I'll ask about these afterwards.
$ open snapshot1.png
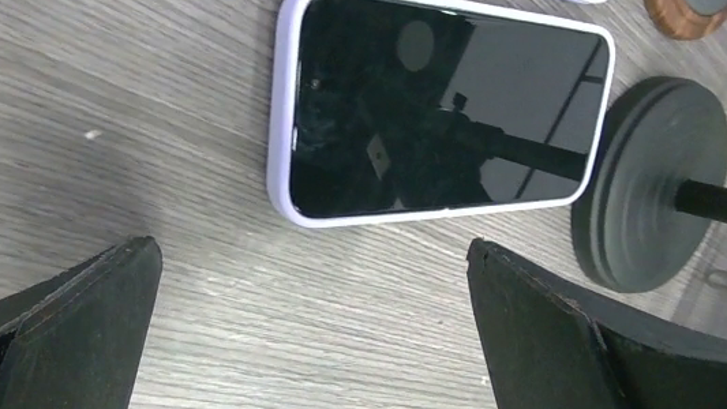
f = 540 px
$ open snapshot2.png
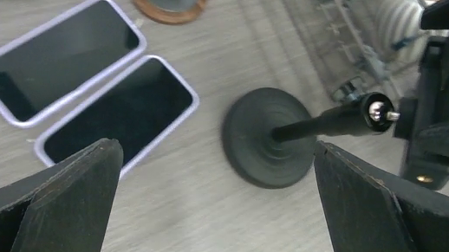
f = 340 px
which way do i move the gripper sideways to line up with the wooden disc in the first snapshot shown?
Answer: right
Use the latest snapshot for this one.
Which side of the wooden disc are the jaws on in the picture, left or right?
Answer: right
